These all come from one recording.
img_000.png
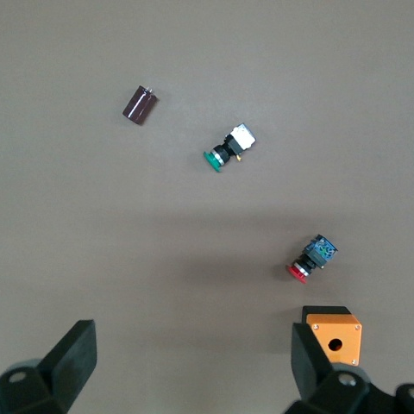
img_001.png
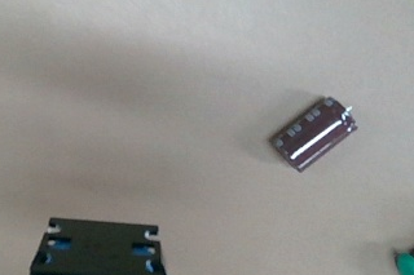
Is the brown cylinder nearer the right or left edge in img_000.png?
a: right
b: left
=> b: left
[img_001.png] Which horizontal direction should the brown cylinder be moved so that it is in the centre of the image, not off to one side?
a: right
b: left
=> b: left
